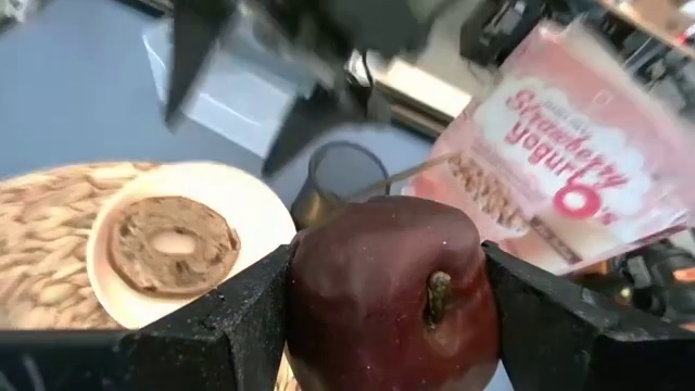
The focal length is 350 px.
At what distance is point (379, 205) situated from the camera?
98 mm

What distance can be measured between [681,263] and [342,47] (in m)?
1.480

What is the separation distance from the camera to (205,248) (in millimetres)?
331

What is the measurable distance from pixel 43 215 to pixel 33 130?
0.106 metres

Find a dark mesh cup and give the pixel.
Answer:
(342, 175)

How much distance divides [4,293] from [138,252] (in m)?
0.099

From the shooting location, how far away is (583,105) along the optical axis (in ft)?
0.969

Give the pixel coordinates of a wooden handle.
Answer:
[418,167]

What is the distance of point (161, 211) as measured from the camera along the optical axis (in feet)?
1.090

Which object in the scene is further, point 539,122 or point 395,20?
point 539,122

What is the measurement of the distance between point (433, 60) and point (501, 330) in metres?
2.614

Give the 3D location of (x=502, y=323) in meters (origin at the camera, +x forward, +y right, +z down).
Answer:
(0.088, 0.039, 0.031)

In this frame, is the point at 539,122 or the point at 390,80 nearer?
the point at 539,122

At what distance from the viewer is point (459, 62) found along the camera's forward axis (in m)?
2.561

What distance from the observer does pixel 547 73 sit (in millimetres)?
301

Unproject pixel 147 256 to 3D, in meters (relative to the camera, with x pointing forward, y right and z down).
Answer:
(0.305, -0.177, 0.051)

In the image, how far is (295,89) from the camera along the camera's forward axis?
0.535m

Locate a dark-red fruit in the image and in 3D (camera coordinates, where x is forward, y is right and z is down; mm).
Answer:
(391, 293), at (78, 10, 21)

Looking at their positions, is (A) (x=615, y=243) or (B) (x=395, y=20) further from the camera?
(A) (x=615, y=243)

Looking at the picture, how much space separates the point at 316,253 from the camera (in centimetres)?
8.8
